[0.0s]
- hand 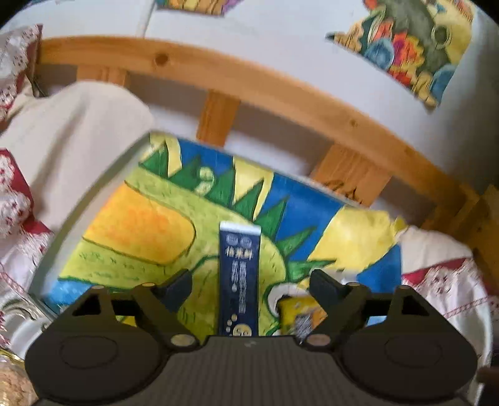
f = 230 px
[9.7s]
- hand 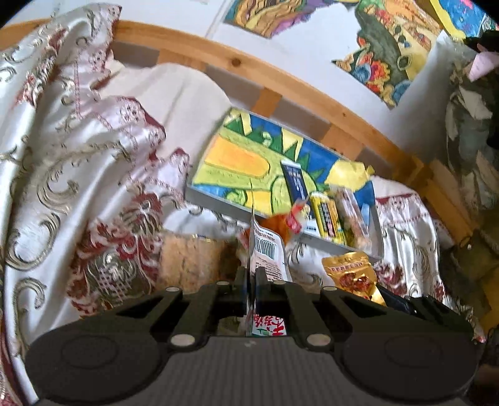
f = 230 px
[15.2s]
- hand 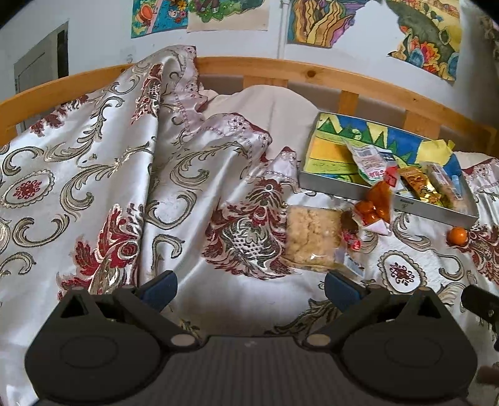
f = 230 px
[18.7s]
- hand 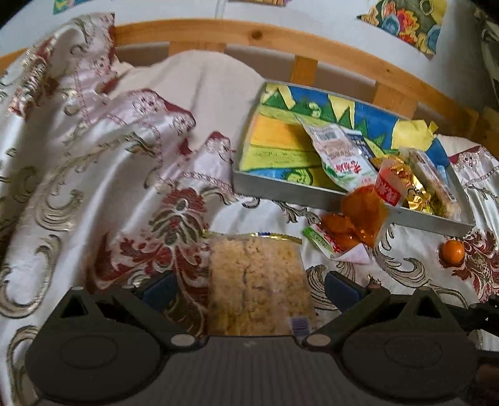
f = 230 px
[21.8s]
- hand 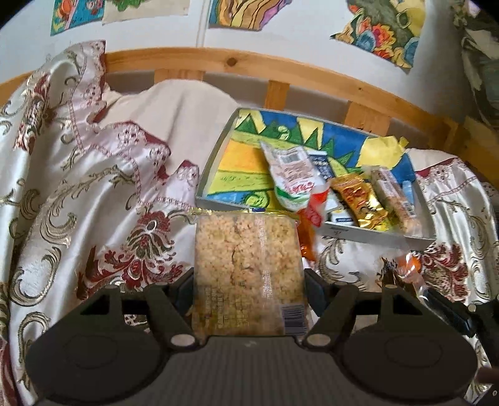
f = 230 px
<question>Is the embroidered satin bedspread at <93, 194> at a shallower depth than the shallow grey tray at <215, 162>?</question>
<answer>yes</answer>
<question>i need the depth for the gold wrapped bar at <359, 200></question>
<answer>0.307 meters</answer>
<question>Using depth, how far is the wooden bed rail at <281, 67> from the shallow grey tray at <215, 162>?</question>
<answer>0.263 meters</answer>
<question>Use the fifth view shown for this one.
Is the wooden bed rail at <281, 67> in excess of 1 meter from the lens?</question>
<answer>no</answer>
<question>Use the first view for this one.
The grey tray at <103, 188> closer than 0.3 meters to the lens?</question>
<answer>yes</answer>
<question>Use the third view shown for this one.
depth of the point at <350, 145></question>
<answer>0.424 meters</answer>
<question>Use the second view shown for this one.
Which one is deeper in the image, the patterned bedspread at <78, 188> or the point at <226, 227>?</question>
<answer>the point at <226, 227></answer>
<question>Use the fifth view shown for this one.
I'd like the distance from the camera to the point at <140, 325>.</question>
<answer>0.174 meters</answer>
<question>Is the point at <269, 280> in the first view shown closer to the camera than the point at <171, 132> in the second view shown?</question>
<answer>yes</answer>
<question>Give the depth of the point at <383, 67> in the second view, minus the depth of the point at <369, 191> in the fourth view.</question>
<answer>0.272 meters</answer>
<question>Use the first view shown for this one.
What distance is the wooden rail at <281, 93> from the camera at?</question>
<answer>0.273 meters</answer>
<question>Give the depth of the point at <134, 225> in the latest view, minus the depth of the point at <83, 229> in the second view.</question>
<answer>0.060 meters</answer>
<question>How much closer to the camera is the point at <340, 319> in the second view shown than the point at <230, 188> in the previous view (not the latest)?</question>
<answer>0.183 meters</answer>
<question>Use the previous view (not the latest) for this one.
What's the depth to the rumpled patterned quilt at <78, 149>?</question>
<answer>0.181 meters</answer>
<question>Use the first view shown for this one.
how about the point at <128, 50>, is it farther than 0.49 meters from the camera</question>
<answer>no</answer>
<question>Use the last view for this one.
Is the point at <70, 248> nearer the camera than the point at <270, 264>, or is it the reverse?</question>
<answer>the point at <270, 264></answer>
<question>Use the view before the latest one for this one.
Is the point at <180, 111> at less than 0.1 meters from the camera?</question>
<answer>no</answer>
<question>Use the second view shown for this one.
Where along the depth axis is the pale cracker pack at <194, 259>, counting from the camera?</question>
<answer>0.248 meters</answer>
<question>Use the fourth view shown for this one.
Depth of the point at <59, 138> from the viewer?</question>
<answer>0.215 meters</answer>
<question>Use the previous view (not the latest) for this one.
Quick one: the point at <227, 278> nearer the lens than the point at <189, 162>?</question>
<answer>yes</answer>
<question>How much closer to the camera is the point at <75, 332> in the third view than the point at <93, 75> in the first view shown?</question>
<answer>0.215 meters</answer>
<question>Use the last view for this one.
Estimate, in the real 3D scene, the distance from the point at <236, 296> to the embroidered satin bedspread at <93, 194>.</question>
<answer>0.205 meters</answer>
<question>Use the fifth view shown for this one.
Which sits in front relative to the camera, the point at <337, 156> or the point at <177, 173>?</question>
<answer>the point at <177, 173></answer>
